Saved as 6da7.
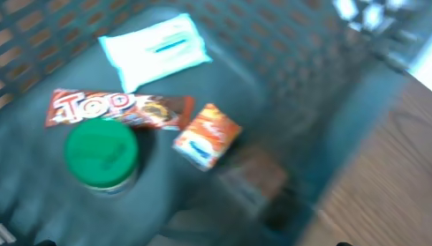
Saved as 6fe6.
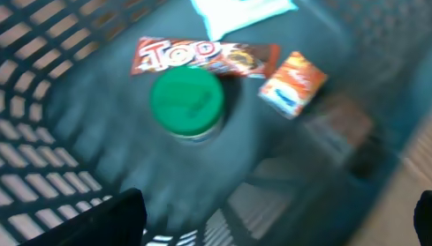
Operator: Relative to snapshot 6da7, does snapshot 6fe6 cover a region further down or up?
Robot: Down
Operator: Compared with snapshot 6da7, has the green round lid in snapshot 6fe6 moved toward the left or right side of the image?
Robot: Right
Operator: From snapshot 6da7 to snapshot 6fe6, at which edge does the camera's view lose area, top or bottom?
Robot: Top
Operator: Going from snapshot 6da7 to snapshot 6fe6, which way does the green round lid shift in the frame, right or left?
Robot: Right
